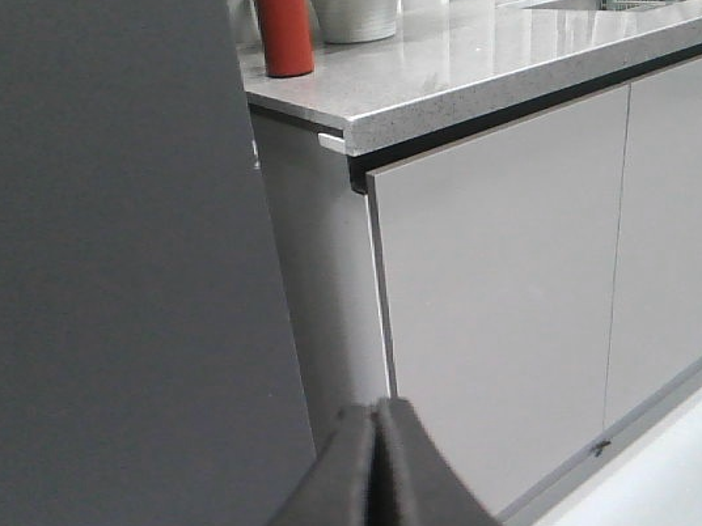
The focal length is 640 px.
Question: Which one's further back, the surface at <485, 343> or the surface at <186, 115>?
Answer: surface at <485, 343>

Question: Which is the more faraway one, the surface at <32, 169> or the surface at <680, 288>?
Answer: surface at <680, 288>

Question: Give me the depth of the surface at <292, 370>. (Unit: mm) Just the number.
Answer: 687

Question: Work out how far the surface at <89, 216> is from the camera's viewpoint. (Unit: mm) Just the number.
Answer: 512

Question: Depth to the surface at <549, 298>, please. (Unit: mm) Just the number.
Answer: 1033

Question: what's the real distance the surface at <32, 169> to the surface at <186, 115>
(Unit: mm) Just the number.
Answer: 124

